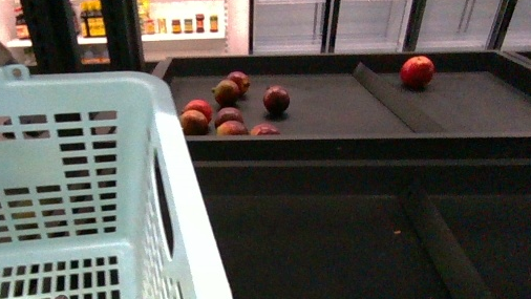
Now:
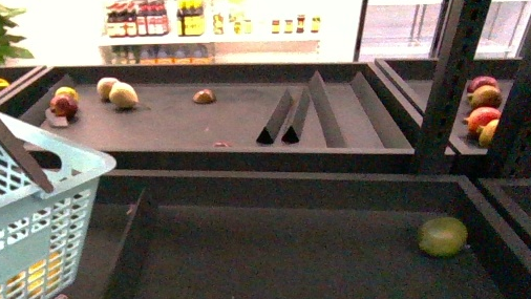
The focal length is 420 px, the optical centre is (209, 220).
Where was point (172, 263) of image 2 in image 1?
hidden
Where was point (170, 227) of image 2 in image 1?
hidden
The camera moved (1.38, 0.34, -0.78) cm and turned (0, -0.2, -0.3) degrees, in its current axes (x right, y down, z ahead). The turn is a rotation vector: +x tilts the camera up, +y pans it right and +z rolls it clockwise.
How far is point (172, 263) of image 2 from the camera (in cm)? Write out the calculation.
Same point in image 1: hidden, so can't triangulate
Depth by eye ≈ 73.8 cm
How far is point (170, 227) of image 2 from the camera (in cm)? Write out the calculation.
Same point in image 1: hidden, so can't triangulate
Depth by eye ≈ 82.8 cm
